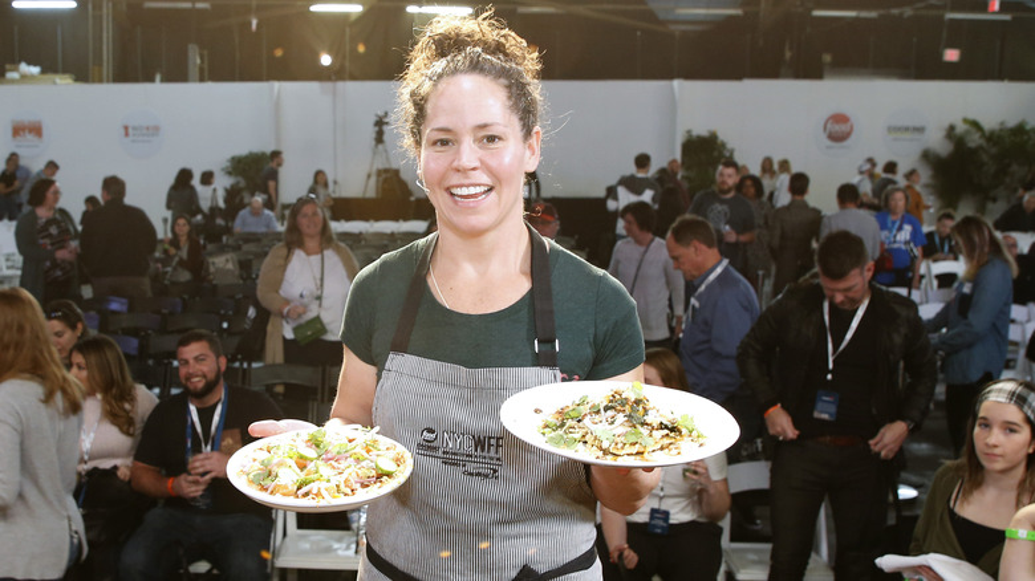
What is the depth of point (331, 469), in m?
1.327
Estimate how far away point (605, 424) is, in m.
1.419
